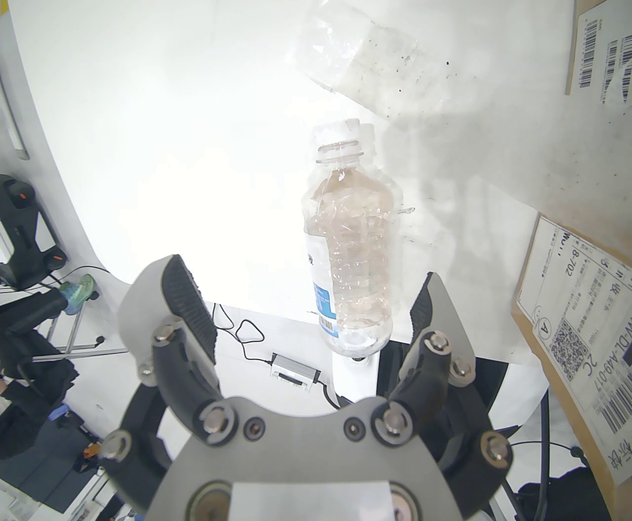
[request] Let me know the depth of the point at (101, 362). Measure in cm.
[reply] about 214.6 centimeters
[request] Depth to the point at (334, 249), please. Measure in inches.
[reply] about 6.4 inches
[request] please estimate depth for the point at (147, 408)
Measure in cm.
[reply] about 7.3 centimeters
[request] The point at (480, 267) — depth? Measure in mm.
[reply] about 198 millimeters
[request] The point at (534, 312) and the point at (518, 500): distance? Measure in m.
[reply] about 1.351 meters
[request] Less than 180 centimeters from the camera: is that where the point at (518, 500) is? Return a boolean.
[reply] true
